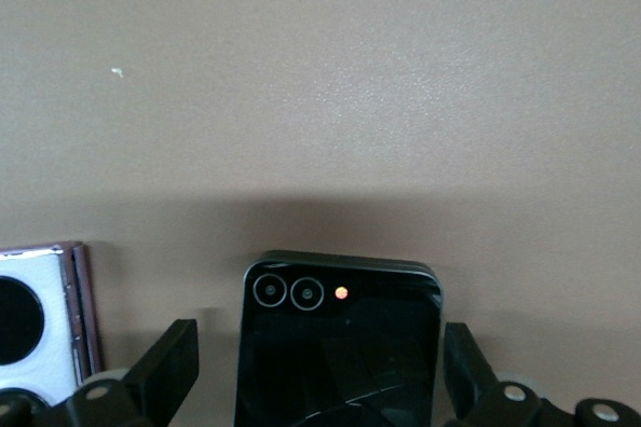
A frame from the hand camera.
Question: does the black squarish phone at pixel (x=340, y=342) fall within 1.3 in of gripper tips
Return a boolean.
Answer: True

